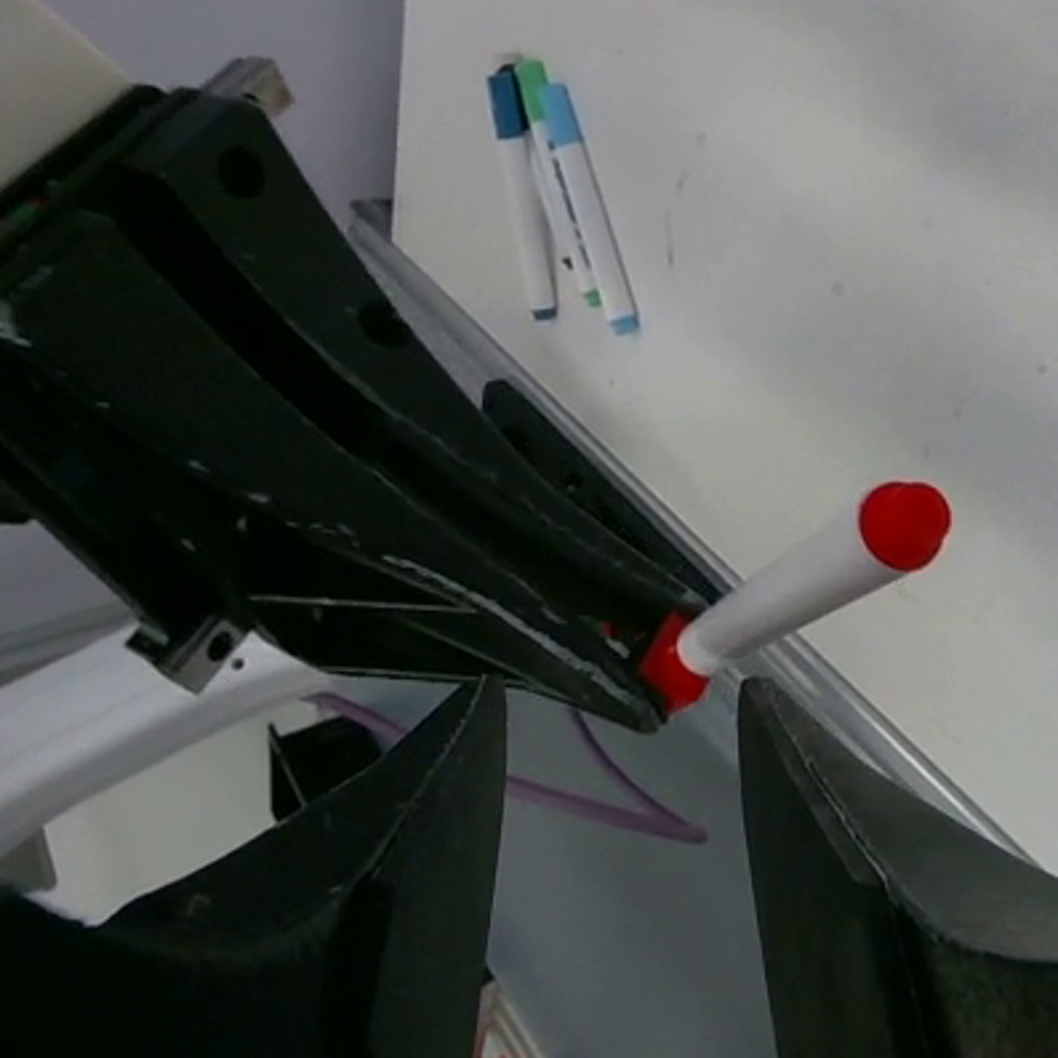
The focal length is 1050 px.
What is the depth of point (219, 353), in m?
0.162
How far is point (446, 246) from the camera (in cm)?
63.4
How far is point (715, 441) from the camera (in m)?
0.468
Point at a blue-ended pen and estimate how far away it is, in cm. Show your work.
Location: (499, 86)
Edge pixels: (500, 71), (546, 317)
Size in pixels = √((546 − 500)² + (317 − 71)²) = 250 px
Actual size ≈ 12.3 cm
Depth = focal length × actual size ÷ size in pixels = 1050 × 12.3 ÷ 250 = 51.7 cm
